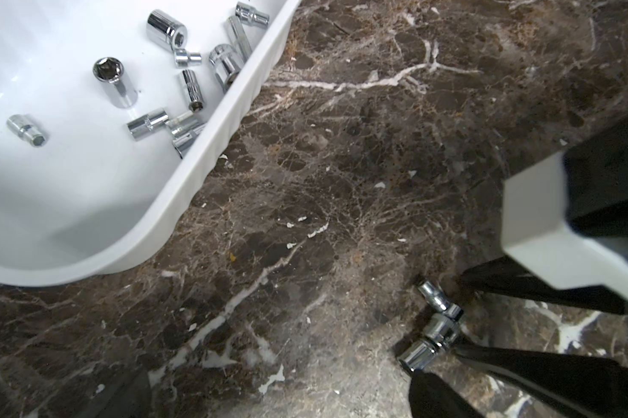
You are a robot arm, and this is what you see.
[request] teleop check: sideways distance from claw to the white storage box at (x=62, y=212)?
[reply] left 133 mm
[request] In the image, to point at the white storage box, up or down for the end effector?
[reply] up
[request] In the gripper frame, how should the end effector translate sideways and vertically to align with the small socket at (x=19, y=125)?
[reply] left 161 mm; up 59 mm
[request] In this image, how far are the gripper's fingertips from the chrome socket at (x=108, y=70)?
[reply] approximately 193 mm
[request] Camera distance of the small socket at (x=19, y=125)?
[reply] approximately 175 mm
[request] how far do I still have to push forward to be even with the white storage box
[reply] approximately 95 mm
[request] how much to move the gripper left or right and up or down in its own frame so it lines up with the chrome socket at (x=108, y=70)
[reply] left 108 mm; up 87 mm
